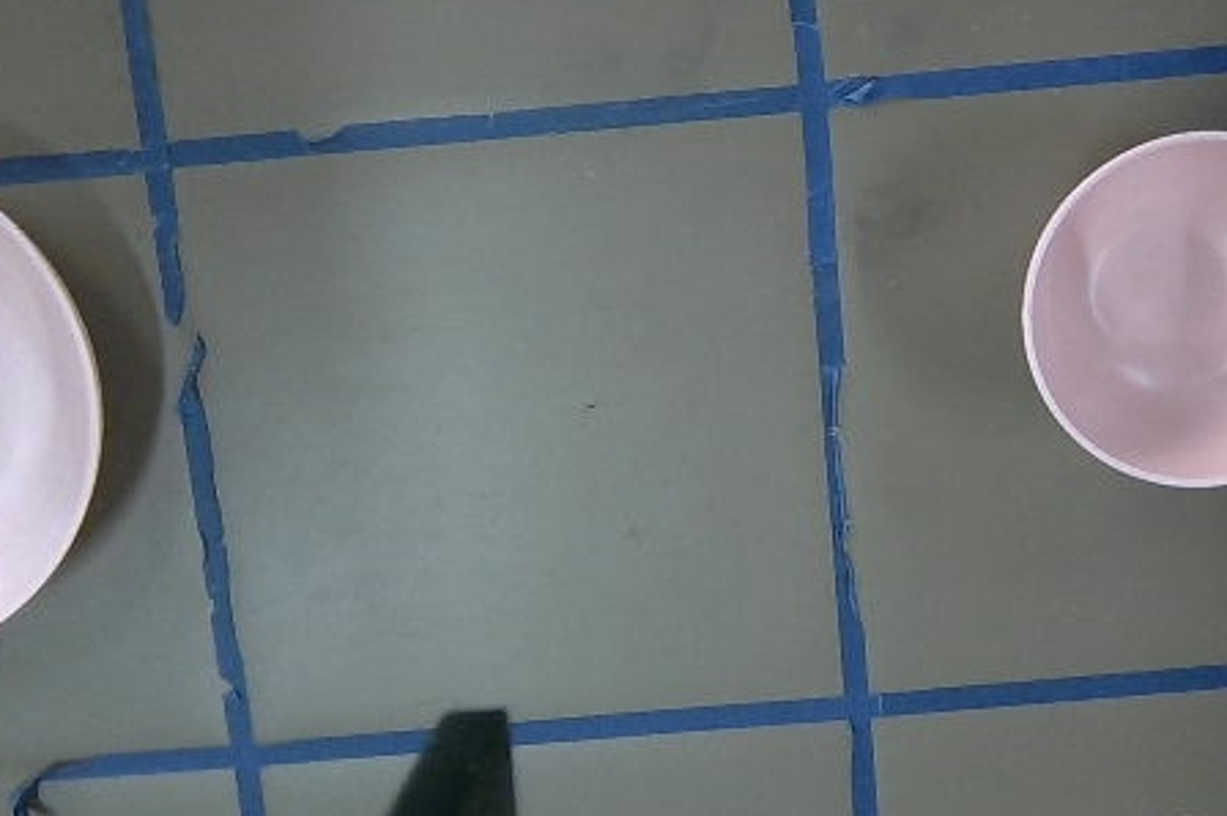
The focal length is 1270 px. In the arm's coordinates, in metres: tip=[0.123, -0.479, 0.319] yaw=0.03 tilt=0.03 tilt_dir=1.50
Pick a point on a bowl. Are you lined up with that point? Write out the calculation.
Bowl: at (1203, 291)
Where the gripper would land: (834, 366)
Error right in the picture ≈ 0.136 m
Error up in the picture ≈ 0.025 m
Picture right, in the arm's axes = (cos(yaw), sin(yaw)) = (cos(0.03), sin(0.03)) = (1.000, 0.030)
Picture up, in the arm's axes = (-sin(yaw), cos(yaw)) = (-0.030, 1.000)
Move = error right × picture right + error up × picture up = 0.136 × (1.000, 0.030) + 0.025 × (-0.030, 1.000) = (0.135, 0.029) m
Target = tip + move = (0.123, -0.479) + (0.135, 0.029) = (0.258, -0.450) m
Length of the move = √(0.135² + 0.029²) = 0.138 m
Lined up (within 0.02 m)? 0.138 ≥ 0.02, so no
